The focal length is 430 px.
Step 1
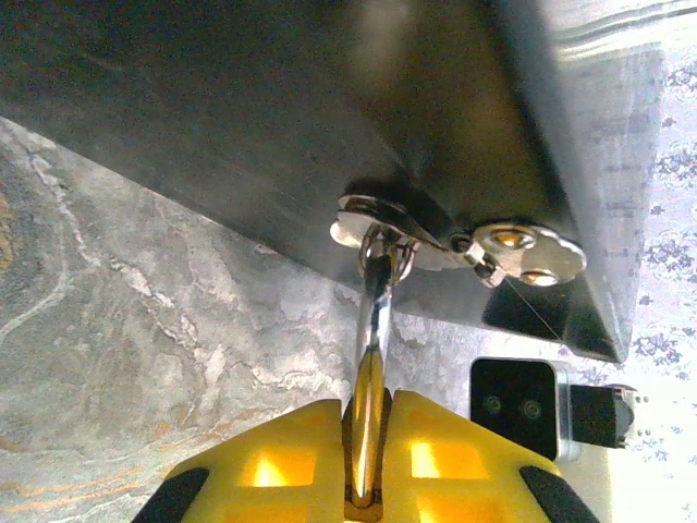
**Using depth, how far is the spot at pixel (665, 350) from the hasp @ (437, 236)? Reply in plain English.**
It comes to 575 millimeters.

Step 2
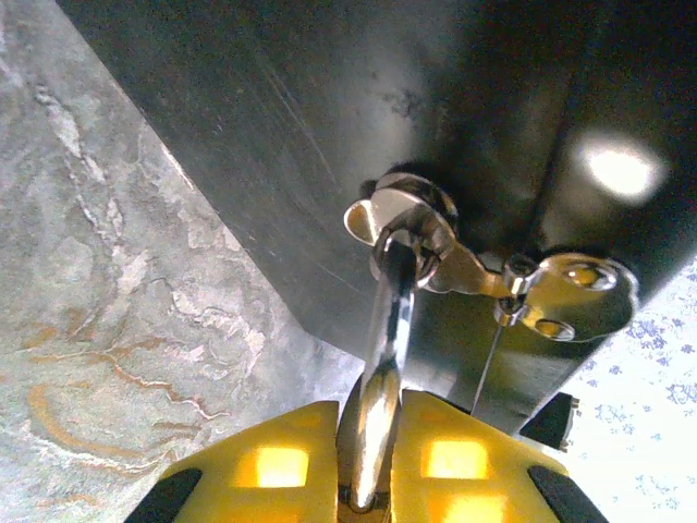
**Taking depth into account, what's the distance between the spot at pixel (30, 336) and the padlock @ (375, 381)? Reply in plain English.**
roughly 62 millimeters

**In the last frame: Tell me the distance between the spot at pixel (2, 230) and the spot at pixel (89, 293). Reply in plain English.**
Around 21 millimeters.

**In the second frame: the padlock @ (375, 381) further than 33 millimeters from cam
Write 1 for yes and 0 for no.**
1

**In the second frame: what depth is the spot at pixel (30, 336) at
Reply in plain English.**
Its depth is about 75 millimeters.

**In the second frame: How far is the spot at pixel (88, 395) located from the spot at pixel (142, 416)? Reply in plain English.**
That's roughly 20 millimeters.

